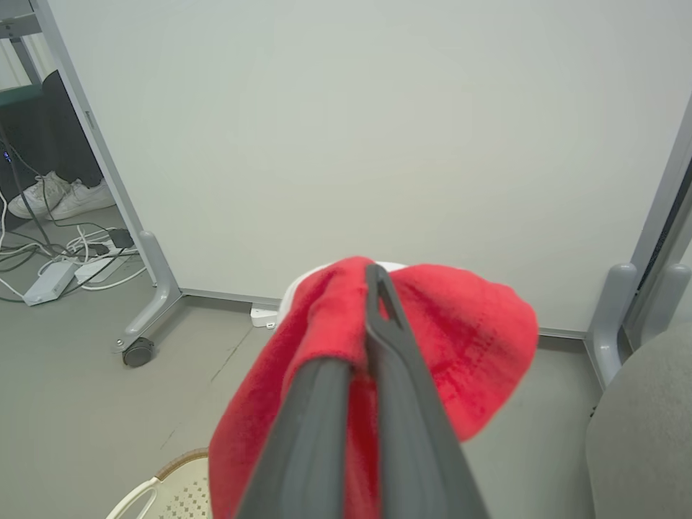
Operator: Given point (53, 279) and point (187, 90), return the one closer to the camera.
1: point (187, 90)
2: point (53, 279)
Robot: 1
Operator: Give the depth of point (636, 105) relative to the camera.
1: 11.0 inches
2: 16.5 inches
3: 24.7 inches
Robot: 2
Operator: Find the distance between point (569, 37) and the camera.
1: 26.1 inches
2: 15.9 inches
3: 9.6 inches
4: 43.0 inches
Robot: 2
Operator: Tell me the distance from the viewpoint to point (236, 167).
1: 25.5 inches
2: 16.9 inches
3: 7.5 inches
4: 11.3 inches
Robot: 1
